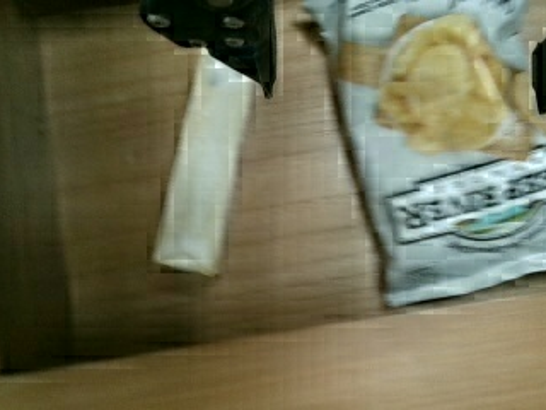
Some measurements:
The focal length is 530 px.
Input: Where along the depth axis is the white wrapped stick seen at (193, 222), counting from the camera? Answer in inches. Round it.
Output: 11 inches
